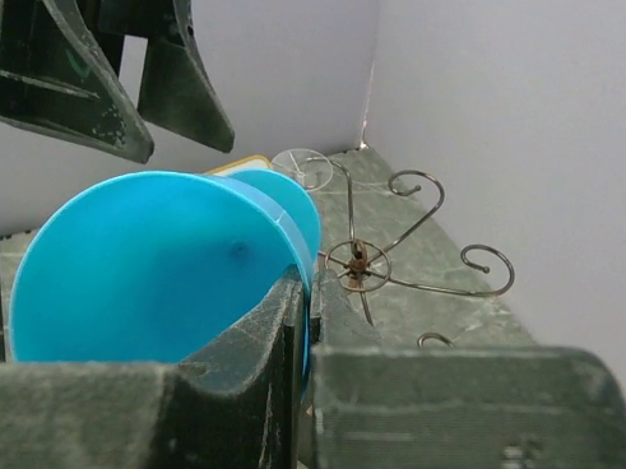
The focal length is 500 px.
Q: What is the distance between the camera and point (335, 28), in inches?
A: 33.6 in
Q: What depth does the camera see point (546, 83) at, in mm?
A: 603 mm
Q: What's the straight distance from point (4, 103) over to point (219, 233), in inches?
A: 6.0 in
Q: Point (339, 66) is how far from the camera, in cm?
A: 91.7 cm
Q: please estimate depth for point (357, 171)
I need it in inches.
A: 39.1 in
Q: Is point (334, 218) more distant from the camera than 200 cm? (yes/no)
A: no
